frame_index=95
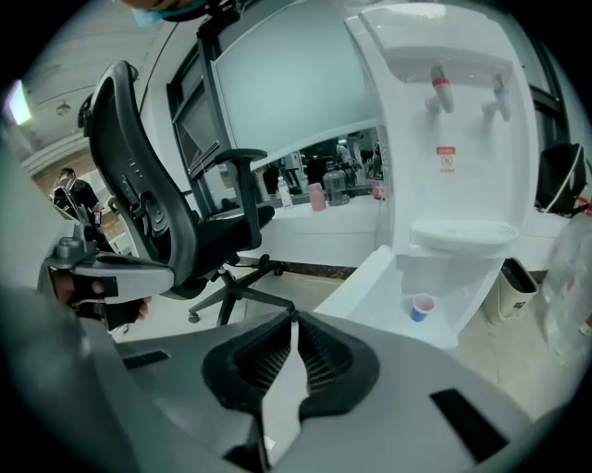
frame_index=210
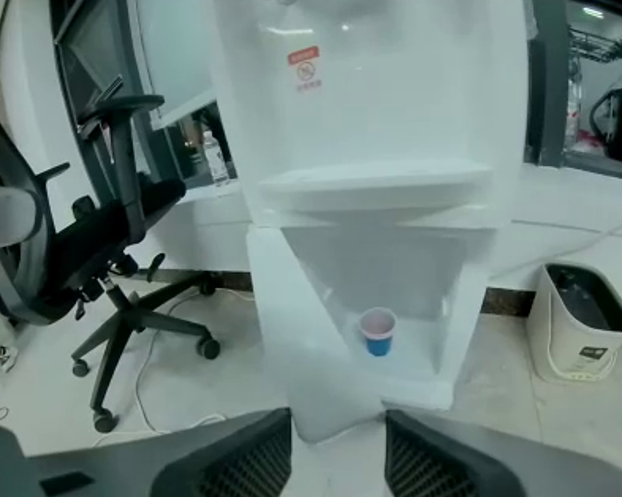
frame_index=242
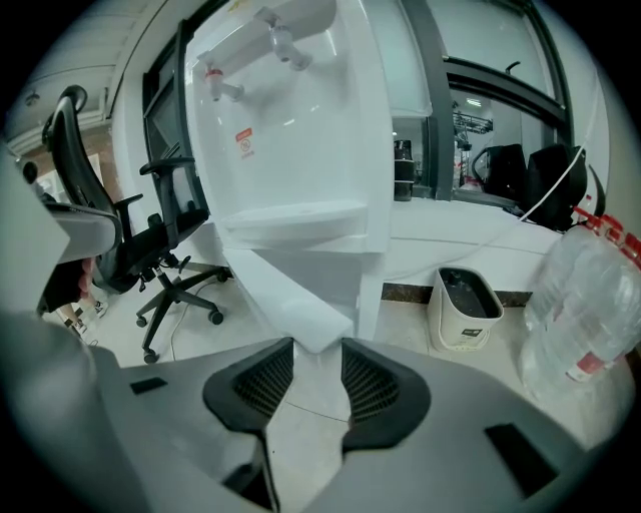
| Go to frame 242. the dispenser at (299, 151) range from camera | 16 cm |
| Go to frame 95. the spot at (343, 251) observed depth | 64 cm |
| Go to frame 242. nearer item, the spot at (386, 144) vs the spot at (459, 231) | the spot at (386, 144) |
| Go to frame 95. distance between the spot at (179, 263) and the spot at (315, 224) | 54 cm |
